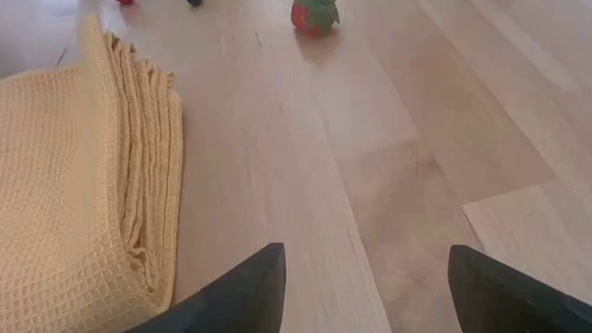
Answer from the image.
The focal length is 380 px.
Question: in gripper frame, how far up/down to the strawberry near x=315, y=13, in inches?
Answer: 3.6 inches up

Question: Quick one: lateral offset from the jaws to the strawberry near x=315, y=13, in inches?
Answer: 0.9 inches left

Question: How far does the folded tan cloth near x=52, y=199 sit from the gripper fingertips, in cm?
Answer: 16.3 centimeters

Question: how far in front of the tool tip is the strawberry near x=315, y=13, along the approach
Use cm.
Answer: 20.2 centimeters

